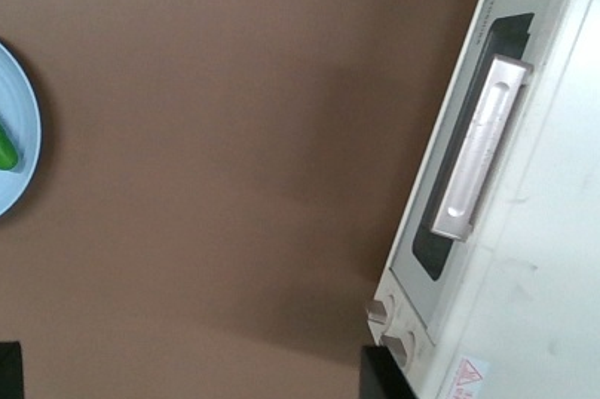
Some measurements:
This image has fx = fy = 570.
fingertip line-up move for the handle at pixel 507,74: 193mm to the right, 73mm up
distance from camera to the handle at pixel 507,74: 392mm
